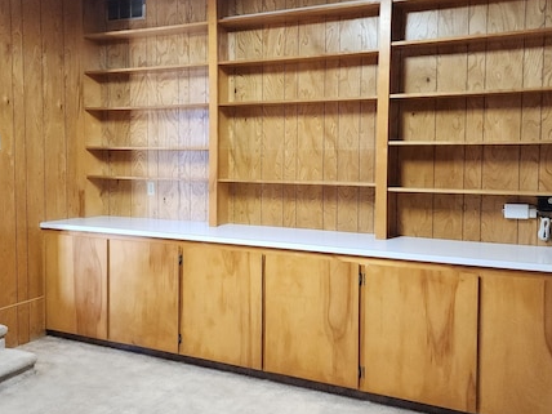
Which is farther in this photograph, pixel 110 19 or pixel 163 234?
pixel 110 19

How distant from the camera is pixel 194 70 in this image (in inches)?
155

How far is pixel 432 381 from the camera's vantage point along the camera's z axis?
2.85 metres

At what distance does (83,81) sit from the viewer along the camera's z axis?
162 inches

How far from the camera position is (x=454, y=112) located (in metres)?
3.24

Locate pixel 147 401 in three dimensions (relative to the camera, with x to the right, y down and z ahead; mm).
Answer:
(-667, 1009, 2932)

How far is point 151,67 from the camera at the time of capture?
3.82 metres

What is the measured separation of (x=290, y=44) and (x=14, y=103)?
1853mm

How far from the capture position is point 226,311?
3.31 metres

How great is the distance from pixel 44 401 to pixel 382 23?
2699 mm

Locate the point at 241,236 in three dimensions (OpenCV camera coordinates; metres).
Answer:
(-0.20, 0.17, 3.31)

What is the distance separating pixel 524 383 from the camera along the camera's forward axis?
106 inches

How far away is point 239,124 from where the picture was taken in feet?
12.5

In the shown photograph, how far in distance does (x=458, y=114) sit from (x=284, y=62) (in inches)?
43.2

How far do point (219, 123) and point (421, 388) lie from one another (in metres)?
1.97

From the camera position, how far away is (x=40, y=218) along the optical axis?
386cm

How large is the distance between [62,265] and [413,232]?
7.61 feet

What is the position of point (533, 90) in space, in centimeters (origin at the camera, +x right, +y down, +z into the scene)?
(129, -59, 290)

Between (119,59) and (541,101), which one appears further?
(119,59)

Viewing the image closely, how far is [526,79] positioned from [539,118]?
0.22m

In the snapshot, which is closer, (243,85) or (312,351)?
(312,351)
